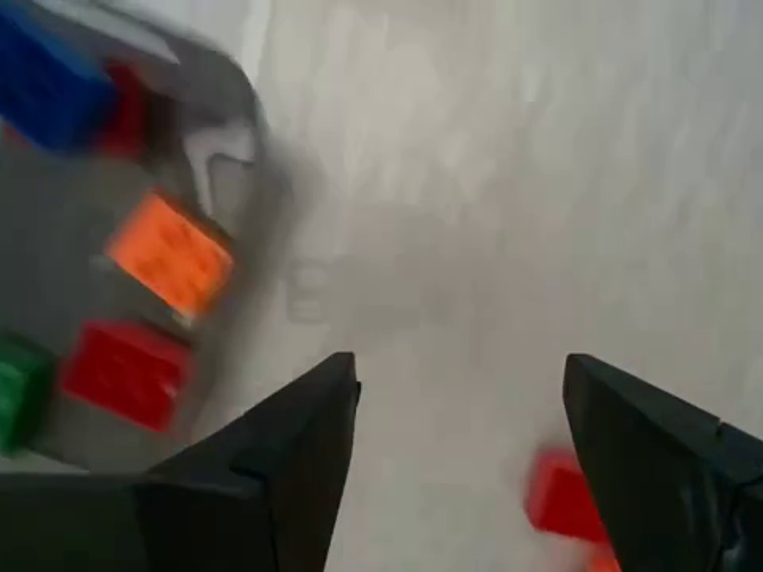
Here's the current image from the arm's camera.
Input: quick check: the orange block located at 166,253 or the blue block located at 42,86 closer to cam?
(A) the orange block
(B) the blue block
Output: B
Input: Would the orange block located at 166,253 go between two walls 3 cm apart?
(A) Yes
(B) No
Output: B
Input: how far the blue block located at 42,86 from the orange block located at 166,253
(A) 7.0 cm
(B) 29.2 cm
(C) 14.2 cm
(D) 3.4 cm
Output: A
